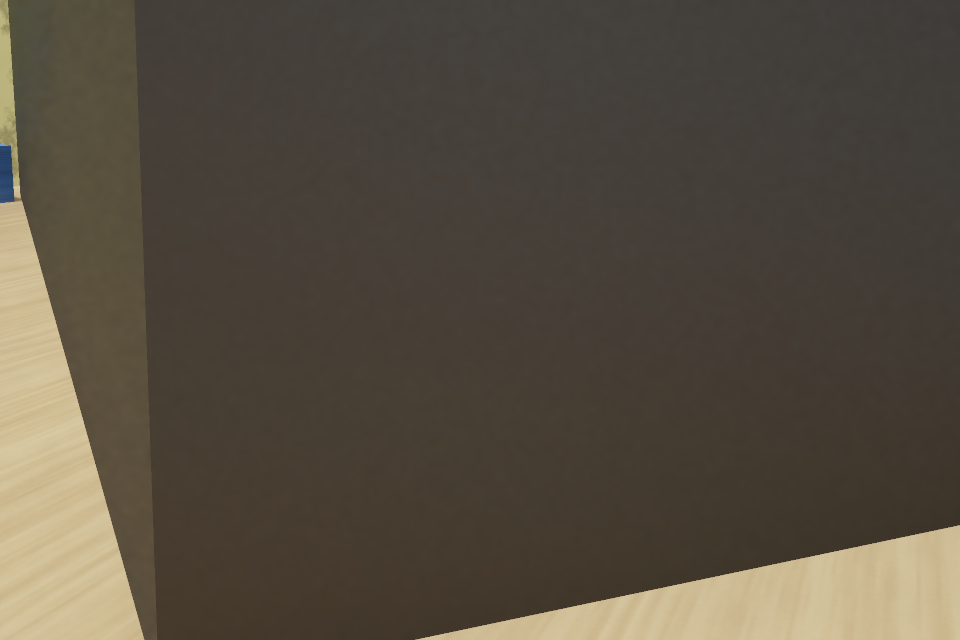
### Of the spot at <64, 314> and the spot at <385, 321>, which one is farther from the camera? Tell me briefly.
Probably the spot at <64, 314>.

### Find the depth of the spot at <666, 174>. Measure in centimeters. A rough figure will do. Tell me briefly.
Approximately 12 centimetres.

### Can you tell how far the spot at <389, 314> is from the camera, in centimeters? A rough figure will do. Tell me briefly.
Depth: 11 centimetres.

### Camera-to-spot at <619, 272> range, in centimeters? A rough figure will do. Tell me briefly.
That's 12 centimetres.

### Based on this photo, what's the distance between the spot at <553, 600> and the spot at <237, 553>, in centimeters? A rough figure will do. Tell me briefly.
I'd say 4 centimetres.

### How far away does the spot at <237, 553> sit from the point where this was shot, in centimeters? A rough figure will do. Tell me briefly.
Roughly 11 centimetres.

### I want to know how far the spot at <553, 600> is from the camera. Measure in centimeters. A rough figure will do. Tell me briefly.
Approximately 13 centimetres.

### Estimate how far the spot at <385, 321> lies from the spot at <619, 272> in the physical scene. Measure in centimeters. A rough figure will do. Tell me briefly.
I'd say 3 centimetres.

